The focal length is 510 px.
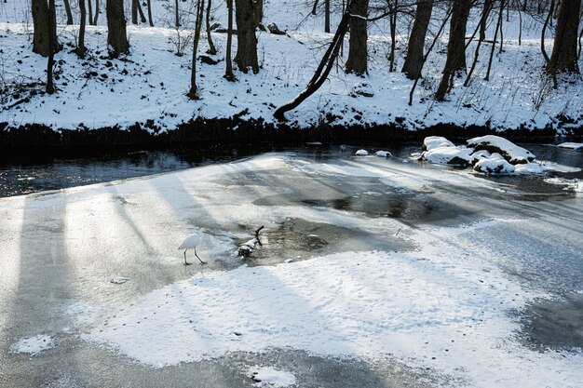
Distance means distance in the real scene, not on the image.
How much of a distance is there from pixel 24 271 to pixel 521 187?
33.2 feet

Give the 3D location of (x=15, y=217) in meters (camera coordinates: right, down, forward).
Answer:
(-4.35, 0.37, 7.99)

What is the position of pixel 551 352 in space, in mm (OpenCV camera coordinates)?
(2337, 1422, 4551)

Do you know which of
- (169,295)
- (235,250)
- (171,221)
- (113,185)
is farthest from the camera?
(113,185)

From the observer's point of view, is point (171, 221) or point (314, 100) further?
point (314, 100)

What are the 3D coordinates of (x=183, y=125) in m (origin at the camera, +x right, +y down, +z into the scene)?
(-3.67, -2.33, 17.12)

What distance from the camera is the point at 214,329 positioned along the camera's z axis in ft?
15.5

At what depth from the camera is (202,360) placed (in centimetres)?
427

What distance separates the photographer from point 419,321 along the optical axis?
197 inches

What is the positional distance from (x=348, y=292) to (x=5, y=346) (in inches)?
130

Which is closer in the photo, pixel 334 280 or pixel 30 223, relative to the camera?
pixel 334 280

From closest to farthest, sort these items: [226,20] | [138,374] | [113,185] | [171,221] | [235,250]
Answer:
[138,374], [235,250], [171,221], [113,185], [226,20]

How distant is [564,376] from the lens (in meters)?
4.18

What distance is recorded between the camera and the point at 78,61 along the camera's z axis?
61.2 ft

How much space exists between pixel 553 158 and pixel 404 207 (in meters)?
8.72

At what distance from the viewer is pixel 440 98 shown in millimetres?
20688

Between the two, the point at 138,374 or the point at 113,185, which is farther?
the point at 113,185

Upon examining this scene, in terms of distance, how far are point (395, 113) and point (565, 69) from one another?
10546 millimetres

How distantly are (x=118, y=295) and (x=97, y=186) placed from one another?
18.3 feet

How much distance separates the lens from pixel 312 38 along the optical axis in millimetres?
26641

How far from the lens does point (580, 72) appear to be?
25.7 m

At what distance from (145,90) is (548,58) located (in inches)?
751

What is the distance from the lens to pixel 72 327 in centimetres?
473
